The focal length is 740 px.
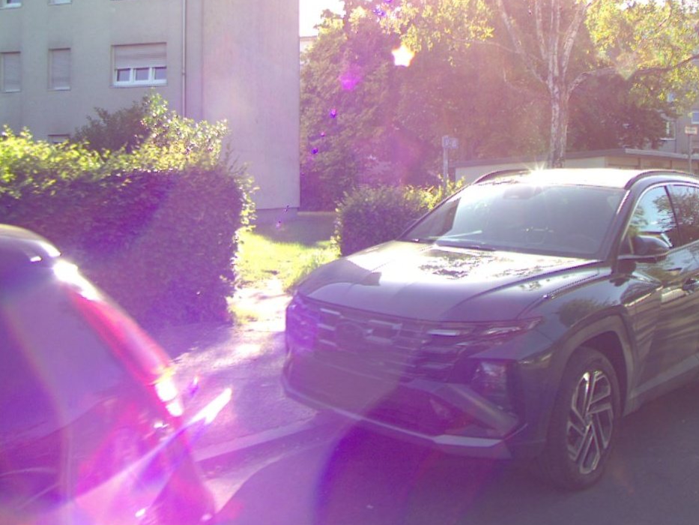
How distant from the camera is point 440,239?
4.86 m

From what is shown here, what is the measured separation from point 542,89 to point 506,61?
2.37m

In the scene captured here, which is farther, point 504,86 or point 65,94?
point 504,86

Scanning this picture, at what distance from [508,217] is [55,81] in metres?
20.3

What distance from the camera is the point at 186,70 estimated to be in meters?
21.5

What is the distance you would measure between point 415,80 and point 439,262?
28736 millimetres

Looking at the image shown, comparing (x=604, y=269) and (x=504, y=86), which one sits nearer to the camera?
(x=604, y=269)

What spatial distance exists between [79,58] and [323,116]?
82.2 ft

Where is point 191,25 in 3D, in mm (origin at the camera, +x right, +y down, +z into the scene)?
(-4722, -6769, 21381)

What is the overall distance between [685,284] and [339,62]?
37963 mm

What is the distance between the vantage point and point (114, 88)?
72.4 feet

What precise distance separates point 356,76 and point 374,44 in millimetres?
4544

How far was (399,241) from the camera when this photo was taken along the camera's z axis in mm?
4902

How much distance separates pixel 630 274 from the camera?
4350 millimetres

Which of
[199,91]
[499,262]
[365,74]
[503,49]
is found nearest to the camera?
[499,262]

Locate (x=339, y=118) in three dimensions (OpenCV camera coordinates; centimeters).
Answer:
(-61, -762, 4059)

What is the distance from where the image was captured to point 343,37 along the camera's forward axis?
137 ft

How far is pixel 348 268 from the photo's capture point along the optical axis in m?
4.38

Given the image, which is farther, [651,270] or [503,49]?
[503,49]

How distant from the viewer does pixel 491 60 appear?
3055 centimetres

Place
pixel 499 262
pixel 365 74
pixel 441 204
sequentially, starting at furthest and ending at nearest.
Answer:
pixel 365 74 > pixel 441 204 > pixel 499 262

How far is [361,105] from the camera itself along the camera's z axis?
42.6 metres

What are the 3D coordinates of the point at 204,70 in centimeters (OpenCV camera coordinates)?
(-432, -549, 2155)
